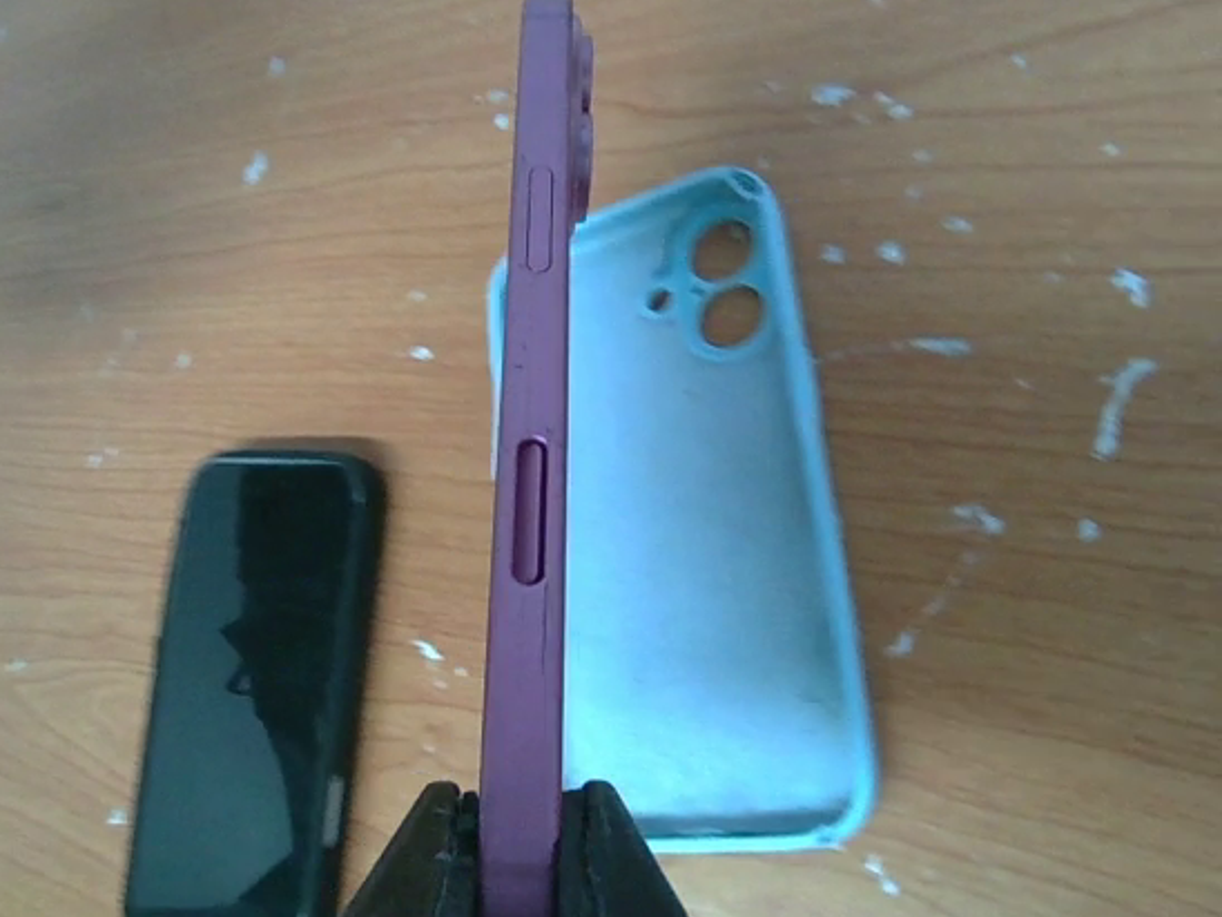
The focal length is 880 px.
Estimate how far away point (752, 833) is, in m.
0.182
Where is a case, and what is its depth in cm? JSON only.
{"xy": [714, 681], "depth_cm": 19.2}
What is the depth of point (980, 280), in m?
0.181
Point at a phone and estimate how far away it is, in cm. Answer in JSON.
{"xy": [248, 757], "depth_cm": 24.6}
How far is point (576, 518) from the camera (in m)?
0.216
